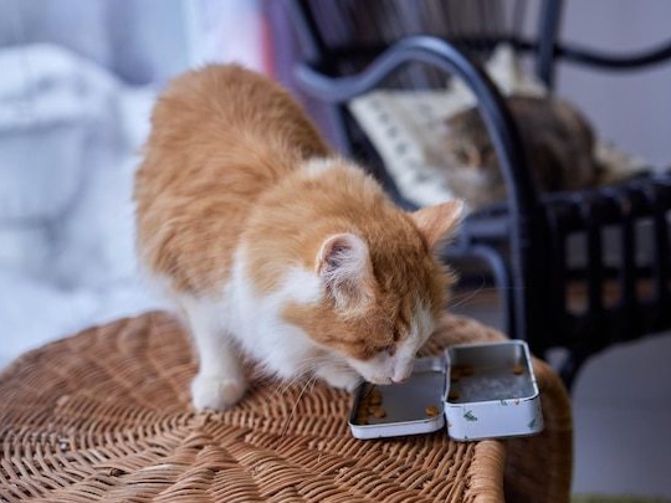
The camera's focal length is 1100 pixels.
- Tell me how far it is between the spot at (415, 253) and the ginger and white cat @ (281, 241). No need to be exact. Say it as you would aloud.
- Nine centimetres
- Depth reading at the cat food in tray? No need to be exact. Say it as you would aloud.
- Seventy-seven centimetres
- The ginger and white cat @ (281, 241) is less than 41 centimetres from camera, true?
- No
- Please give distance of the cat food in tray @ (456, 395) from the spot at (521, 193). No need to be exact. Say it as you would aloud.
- Twenty-six centimetres
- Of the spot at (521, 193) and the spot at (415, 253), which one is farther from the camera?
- The spot at (521, 193)
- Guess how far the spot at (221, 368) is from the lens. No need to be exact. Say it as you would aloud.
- Eighty-two centimetres
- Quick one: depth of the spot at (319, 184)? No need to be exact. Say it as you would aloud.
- Seventy-eight centimetres
